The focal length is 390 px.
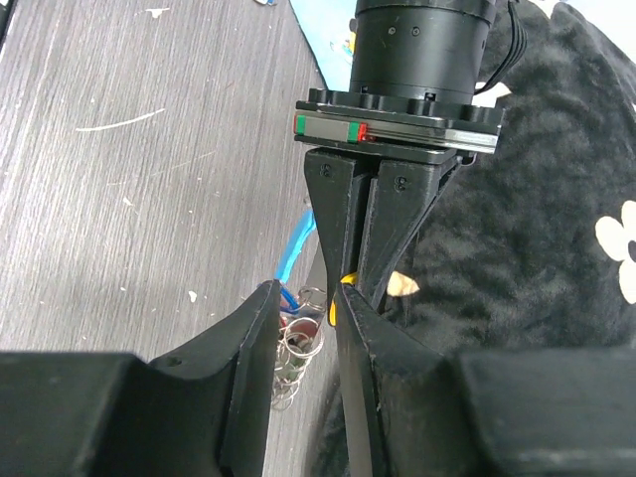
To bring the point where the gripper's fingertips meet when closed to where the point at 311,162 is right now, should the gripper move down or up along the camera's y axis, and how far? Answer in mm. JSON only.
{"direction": "up", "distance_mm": 51}

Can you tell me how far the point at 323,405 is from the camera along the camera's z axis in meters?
0.453

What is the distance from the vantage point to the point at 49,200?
0.321 meters

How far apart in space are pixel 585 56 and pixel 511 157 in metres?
0.157

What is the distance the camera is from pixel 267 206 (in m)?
0.432

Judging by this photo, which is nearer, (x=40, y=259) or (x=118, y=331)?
(x=40, y=259)

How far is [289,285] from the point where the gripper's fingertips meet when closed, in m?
0.292

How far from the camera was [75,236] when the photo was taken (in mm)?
330

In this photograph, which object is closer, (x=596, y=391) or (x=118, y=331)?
(x=596, y=391)

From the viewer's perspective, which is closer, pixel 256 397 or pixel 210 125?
pixel 256 397

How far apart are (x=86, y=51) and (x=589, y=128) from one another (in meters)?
0.504

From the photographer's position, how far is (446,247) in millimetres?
427

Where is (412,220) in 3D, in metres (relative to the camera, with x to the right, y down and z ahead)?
(0.038, -0.009, 0.148)

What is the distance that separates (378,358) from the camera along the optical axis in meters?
0.075

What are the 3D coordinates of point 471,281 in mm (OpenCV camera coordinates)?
(164, 40, 403)

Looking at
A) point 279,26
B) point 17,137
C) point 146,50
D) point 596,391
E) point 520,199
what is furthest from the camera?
point 279,26

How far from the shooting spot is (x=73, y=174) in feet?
1.089

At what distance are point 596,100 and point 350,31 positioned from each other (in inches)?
11.78

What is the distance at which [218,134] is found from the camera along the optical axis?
0.406 m

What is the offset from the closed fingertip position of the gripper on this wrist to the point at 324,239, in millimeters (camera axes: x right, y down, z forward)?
(7, -19, 17)

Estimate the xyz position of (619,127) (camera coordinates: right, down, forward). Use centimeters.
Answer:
(33.5, -12.6, 42.2)

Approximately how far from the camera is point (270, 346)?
0.374 ft

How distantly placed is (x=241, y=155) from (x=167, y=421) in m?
0.396

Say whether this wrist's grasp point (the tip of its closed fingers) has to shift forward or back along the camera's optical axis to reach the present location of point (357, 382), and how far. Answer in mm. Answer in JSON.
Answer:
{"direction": "back", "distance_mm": 69}

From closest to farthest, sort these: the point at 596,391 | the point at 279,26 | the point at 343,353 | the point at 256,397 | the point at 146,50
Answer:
1. the point at 596,391
2. the point at 256,397
3. the point at 343,353
4. the point at 146,50
5. the point at 279,26

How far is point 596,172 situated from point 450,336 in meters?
0.231

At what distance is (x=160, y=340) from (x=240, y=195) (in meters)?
0.165
